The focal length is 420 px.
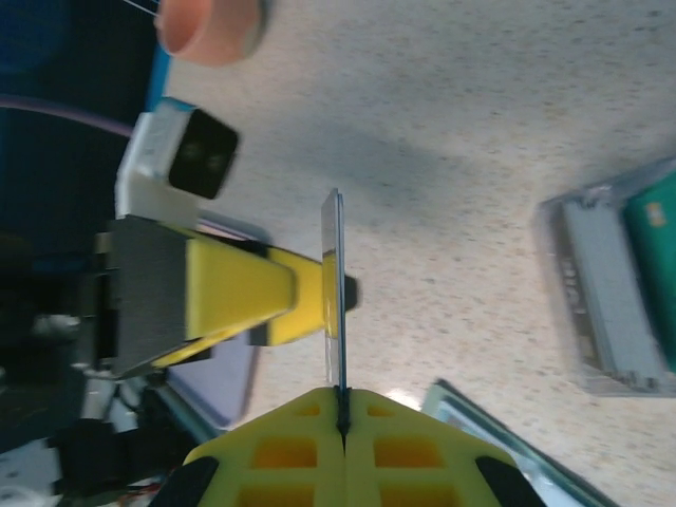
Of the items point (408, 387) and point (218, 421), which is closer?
point (408, 387)

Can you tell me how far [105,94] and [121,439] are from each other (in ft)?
1.671

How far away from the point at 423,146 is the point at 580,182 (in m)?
0.118

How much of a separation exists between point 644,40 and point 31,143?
0.724 m

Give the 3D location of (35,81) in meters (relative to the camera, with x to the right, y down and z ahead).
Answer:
(-0.429, -0.248, 0.578)

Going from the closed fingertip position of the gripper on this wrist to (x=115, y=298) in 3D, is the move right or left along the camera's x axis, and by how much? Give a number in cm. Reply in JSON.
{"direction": "left", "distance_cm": 8.7}

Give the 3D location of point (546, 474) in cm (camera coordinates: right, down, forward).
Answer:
(12.6, 13.2, 25.0)

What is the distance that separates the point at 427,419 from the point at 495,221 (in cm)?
23.7

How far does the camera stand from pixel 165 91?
62.5 cm

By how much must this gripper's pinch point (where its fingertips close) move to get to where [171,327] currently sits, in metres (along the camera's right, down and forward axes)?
(-0.059, -0.010, 0.049)

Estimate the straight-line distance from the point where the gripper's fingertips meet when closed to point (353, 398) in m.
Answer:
0.012

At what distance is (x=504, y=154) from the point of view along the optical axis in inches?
11.15

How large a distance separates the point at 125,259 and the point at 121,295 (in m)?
0.013

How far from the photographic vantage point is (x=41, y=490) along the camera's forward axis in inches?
15.79

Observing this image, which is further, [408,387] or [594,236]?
[408,387]

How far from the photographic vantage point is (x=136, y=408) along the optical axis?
1.978 feet

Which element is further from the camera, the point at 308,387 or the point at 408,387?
the point at 308,387

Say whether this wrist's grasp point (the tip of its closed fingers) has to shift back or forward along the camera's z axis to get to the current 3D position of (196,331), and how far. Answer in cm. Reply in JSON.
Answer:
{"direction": "forward", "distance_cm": 4.6}

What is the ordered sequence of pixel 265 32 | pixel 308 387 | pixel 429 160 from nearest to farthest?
pixel 429 160 < pixel 308 387 < pixel 265 32

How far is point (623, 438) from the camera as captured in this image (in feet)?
0.757

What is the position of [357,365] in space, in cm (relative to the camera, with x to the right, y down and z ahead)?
(1.6, 9.3, 35.7)

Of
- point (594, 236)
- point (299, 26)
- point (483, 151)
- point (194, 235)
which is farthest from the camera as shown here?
point (299, 26)

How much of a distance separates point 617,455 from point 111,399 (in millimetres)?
723

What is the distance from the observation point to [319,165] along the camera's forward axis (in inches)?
15.73

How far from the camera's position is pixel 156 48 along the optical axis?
66.9 centimetres

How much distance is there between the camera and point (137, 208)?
0.202 metres

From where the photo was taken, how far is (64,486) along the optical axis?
415mm
